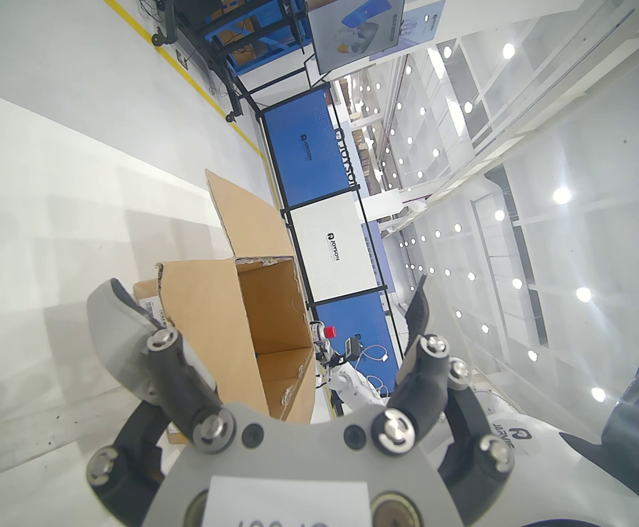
Range to the surface at (458, 281)? Measure in feet. Round it. Return JSON.
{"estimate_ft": 20}

Range to the surface at (339, 262)? Measure in feet. Round it. Return JSON.
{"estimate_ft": 11}

Range to the surface at (356, 203)? Measure in feet. Round it. Return JSON.
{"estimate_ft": 11}

Range to the surface at (243, 124)? Measure in feet. Round it. Return JSON.
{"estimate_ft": 10}

Range to the surface at (274, 16)? Measure in feet. Round it. Return JSON.
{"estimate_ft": 6}

Range to the surface at (546, 371)? Measure in feet. Round it. Return JSON.
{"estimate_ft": 13}

What's the 3D distance the box at pixel (210, 310) to the surface at (274, 16)? Measure in feet. Round it. Return JSON.
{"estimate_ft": 9}

